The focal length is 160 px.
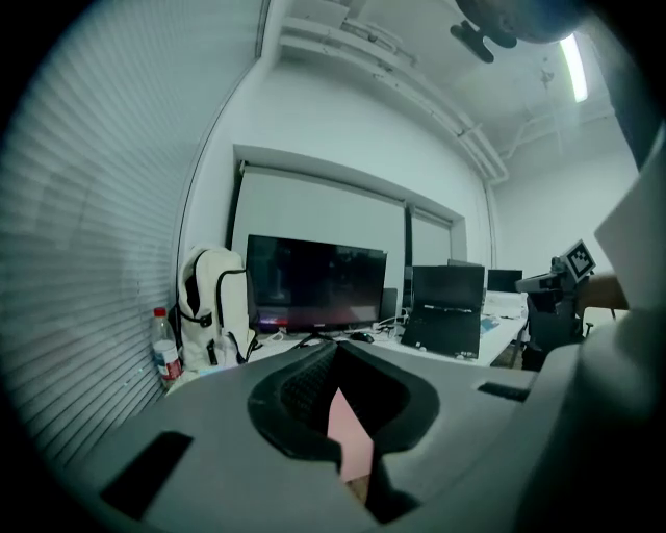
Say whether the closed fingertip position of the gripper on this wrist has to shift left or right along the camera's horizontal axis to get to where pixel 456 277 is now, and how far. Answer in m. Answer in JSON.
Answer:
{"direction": "right", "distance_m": 0.584}

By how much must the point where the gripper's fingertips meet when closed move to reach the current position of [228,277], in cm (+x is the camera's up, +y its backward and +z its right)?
(1.7, -30.8, -32.7)

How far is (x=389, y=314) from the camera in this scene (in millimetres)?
945

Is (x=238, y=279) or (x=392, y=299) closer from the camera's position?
(x=238, y=279)

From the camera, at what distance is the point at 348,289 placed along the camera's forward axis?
0.69 m

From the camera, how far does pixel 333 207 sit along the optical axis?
3.439 ft

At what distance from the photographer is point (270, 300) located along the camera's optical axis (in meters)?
0.58

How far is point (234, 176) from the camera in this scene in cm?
82.5

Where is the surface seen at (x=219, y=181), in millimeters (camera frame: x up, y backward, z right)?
(413, -618, -570)

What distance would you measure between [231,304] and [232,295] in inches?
1.18

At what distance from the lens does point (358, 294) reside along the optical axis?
2.317 feet

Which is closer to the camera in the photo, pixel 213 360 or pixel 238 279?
pixel 213 360

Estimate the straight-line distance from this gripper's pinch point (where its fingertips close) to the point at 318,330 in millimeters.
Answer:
738

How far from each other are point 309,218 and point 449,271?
33.78 inches

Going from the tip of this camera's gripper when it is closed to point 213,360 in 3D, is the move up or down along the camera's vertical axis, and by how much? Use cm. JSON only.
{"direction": "down", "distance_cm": 22.6}

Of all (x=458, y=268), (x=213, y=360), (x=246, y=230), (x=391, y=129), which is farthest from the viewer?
(x=391, y=129)

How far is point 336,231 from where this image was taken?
1056mm

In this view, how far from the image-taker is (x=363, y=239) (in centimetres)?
113.3

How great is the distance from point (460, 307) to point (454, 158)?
2.07 meters

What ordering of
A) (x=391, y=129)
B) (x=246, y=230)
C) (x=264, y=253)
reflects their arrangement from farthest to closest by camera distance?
1. (x=391, y=129)
2. (x=246, y=230)
3. (x=264, y=253)

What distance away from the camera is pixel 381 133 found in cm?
106.8

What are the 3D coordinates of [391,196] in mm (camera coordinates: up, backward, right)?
(592, -1240, 487)

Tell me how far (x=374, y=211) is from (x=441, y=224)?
39.73 inches

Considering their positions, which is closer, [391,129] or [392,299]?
[392,299]

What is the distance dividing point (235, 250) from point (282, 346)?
0.59 meters

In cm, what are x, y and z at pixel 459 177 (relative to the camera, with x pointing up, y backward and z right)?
(111.7, -153.4, 158.2)

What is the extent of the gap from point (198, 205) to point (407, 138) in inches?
67.96
